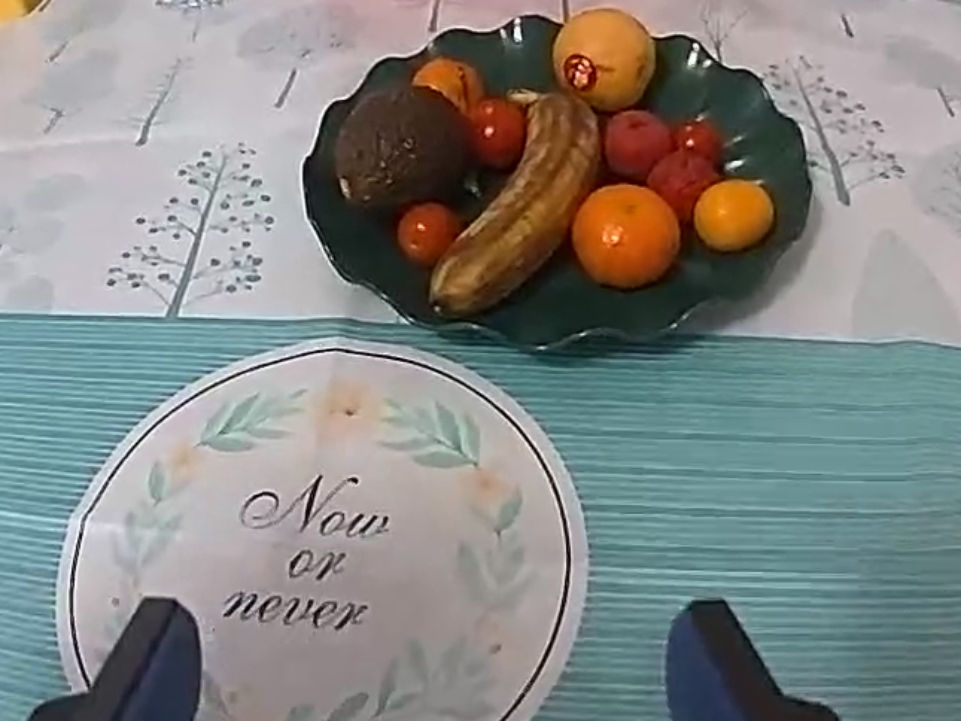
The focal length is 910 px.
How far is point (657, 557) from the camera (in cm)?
31.7
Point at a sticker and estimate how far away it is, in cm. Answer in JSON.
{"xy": [578, 73], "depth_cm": 44.2}
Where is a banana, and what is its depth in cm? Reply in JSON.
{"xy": [525, 224], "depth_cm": 37.1}
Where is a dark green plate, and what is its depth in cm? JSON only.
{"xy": [772, 127], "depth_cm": 42.0}
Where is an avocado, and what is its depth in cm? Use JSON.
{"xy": [401, 146], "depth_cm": 39.1}
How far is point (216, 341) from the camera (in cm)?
40.3
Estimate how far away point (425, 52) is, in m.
0.488
